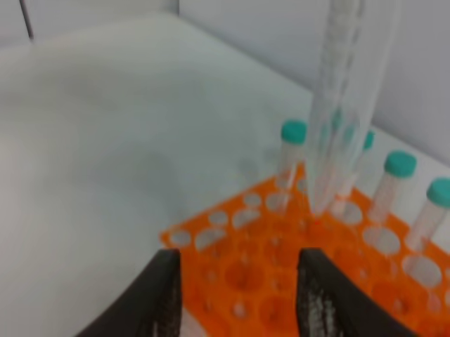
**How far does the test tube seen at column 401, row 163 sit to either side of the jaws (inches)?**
right by 5.1 in

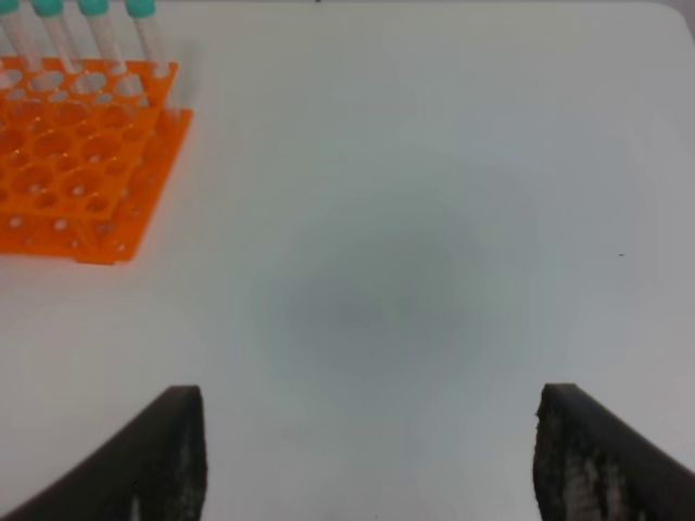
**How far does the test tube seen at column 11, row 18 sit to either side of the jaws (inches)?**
left by 5.2 in

